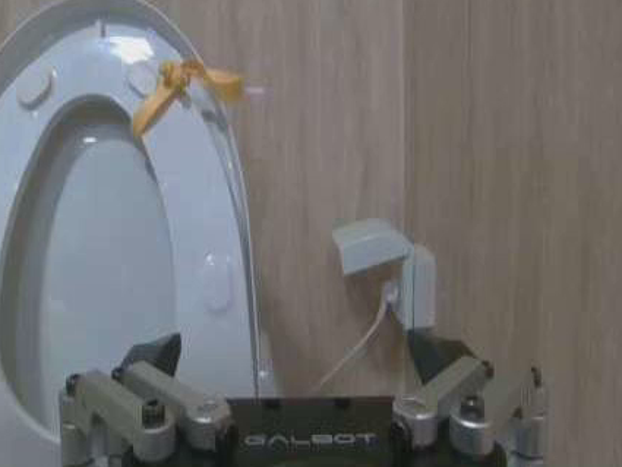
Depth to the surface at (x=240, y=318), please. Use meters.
0.527 m or so.
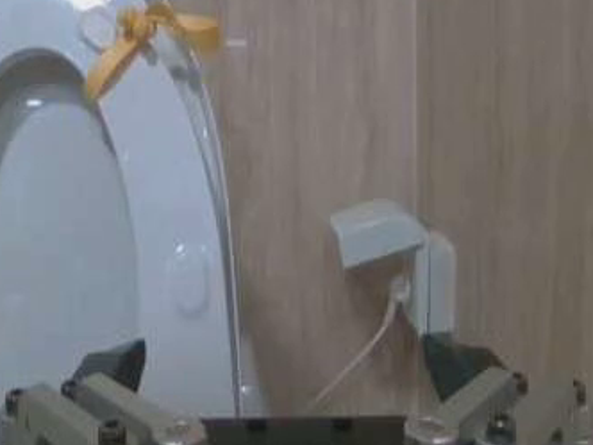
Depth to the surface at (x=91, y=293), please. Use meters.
0.588 m or so.
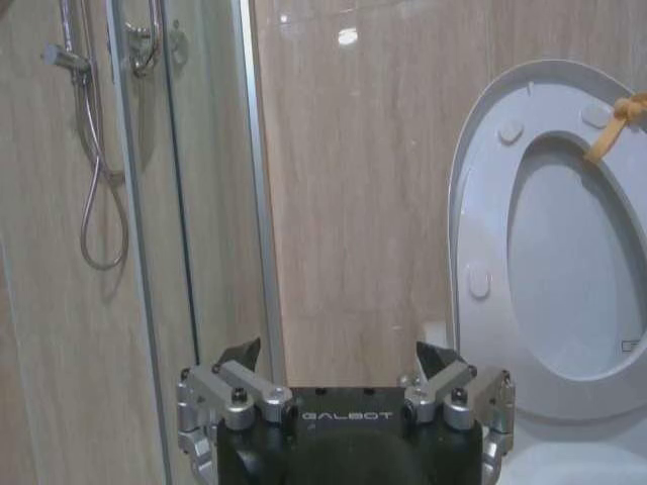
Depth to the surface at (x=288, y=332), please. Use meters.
0.943 m or so.
